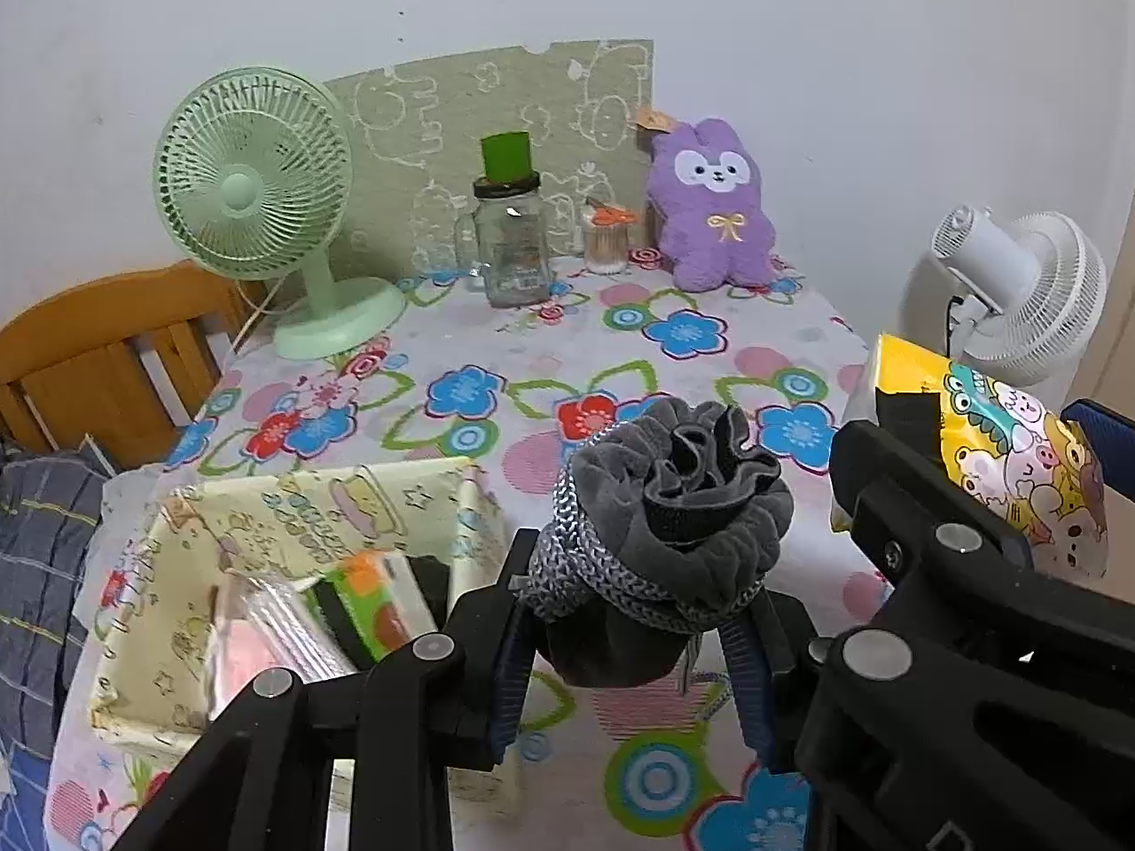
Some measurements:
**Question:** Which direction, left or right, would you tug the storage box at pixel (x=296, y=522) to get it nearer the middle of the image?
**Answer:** Right.

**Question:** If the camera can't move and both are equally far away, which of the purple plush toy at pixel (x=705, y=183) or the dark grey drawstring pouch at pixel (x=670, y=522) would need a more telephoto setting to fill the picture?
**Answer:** The dark grey drawstring pouch.

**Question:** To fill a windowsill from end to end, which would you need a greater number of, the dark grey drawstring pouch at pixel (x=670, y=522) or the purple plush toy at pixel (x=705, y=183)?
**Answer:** The dark grey drawstring pouch.

